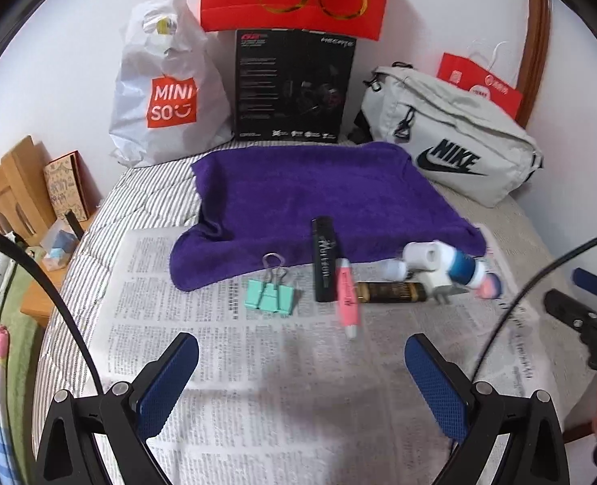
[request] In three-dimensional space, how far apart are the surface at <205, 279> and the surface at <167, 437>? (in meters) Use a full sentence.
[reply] A straight line from the surface at <205, 279> to the surface at <167, 437> would be 0.153 m long.
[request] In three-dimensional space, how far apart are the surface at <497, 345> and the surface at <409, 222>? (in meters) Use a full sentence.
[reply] A straight line from the surface at <497, 345> to the surface at <409, 222> would be 0.201 m long.
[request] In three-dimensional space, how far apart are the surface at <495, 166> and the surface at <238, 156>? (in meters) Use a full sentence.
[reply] A straight line from the surface at <495, 166> to the surface at <238, 156> would be 0.455 m long.
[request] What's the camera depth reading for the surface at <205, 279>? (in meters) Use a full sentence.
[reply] Relative to the camera, the surface at <205, 279> sits at a depth of 0.229 m.
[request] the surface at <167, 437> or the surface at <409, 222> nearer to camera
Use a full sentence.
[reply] Comparing the surface at <167, 437> and the surface at <409, 222>, the smaller distance from the camera belongs to the surface at <167, 437>.
